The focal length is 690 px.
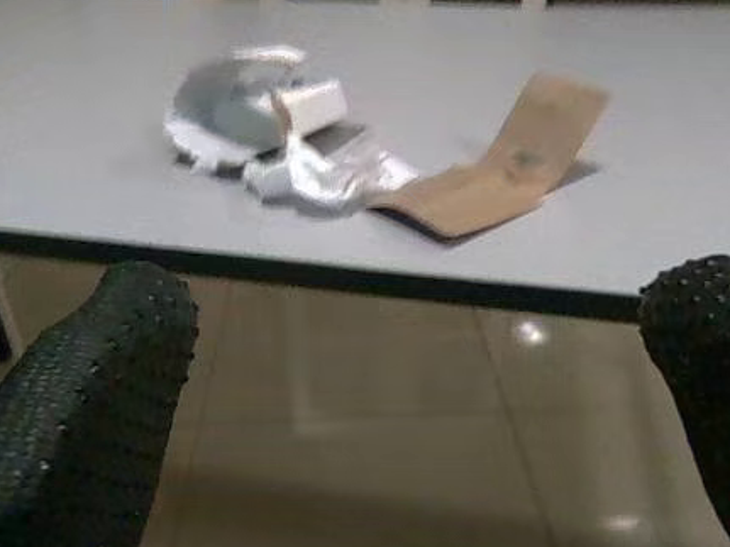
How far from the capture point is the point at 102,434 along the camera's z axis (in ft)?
0.233

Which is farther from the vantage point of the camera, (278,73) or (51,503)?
(278,73)

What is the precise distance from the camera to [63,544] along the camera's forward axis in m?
0.064

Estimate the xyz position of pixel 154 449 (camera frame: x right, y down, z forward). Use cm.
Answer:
(-2.6, 2.2, 8.8)

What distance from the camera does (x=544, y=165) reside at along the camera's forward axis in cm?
38.8

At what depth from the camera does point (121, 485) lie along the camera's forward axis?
76mm

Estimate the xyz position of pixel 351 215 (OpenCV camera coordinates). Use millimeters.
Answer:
(-7, -30, 357)

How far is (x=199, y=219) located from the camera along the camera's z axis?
35.6 centimetres

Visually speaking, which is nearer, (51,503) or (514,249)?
(51,503)

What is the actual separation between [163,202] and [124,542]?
314mm

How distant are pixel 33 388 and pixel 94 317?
0.043ft

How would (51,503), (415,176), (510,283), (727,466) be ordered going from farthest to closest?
1. (415,176)
2. (510,283)
3. (727,466)
4. (51,503)

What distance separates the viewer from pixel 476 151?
432mm

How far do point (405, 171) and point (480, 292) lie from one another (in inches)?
4.68

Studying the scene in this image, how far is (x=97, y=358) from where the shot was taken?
0.073 metres

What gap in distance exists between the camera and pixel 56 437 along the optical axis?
0.209 feet

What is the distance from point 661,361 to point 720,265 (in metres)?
0.016

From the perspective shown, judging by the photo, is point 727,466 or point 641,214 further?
point 641,214

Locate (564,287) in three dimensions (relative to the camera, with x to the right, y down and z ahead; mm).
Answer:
(88, 6, 301)

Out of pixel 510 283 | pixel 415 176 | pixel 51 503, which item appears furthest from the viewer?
pixel 415 176

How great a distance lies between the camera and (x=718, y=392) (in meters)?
0.084

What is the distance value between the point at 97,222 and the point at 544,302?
22.6cm
